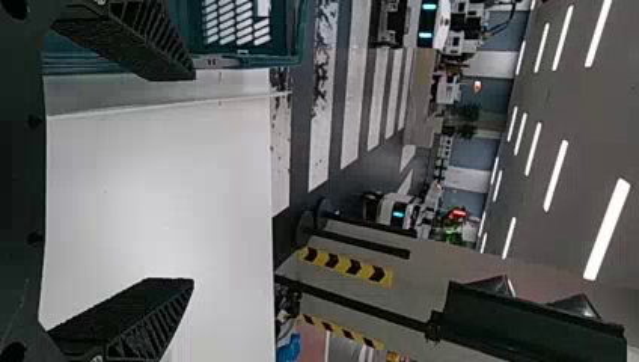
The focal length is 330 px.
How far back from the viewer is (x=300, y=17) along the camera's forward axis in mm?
383

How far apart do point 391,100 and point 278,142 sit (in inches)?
127.79

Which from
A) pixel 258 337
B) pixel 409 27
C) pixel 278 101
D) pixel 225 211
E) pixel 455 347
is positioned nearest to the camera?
pixel 225 211

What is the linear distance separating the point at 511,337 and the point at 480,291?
23.3 cm

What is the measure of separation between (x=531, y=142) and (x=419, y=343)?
23.996 ft

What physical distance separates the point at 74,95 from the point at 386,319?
166.4 cm

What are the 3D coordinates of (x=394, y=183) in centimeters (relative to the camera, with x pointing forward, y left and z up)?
(651.3, -147.9, -7.5)

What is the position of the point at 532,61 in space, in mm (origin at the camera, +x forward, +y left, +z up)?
(9711, -6387, 3554)

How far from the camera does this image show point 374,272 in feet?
8.277

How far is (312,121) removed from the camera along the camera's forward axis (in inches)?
101.15

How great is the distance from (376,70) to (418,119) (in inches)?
129.54

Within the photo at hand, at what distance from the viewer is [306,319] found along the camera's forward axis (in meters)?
2.915

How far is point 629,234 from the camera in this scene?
305.0 centimetres

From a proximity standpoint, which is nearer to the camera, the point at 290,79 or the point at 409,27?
the point at 290,79

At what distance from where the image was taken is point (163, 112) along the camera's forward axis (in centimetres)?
42.0

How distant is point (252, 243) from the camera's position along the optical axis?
0.666 metres

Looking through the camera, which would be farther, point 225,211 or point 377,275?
point 377,275

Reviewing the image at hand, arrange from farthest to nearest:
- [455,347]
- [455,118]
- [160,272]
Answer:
[455,118]
[455,347]
[160,272]

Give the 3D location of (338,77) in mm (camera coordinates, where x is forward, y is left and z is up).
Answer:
(2898, -165, 904)

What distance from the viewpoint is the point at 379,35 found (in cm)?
367.8

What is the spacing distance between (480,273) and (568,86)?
5068 mm

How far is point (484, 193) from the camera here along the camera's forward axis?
14160mm

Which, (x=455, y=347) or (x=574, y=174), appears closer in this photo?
(x=455, y=347)
